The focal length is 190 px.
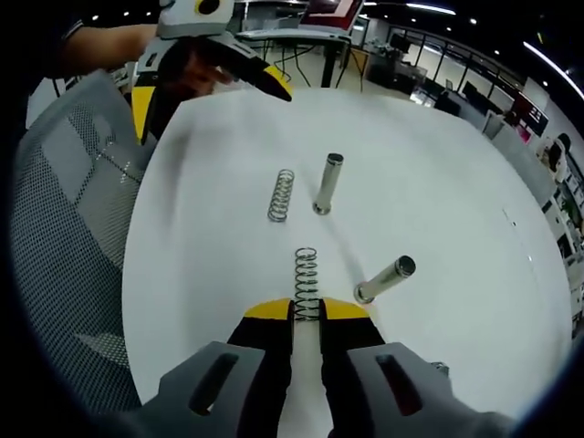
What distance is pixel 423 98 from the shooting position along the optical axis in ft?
10.361

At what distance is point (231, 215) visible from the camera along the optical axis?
0.527 ft

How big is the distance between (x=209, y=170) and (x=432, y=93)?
203.20 inches

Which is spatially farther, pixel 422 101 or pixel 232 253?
pixel 422 101

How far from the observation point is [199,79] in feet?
0.574

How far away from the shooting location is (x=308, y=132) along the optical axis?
10.01 inches

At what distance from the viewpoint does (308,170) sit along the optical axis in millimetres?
205

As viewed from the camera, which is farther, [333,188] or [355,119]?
[355,119]

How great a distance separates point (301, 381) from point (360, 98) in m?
0.531

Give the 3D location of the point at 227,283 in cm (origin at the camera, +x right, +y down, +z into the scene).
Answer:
(-5.0, 4.7, 12.6)

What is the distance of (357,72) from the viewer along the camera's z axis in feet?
10.869

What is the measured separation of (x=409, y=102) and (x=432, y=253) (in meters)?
0.570

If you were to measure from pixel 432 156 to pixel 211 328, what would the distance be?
1.271 feet

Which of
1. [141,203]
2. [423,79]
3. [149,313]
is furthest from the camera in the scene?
[423,79]

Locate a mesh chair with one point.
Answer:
[64,229]

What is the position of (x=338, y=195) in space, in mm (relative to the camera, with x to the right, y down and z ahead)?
(39, -22, 186)

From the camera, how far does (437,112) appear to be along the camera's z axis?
1.649 feet

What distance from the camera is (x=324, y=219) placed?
0.549 ft
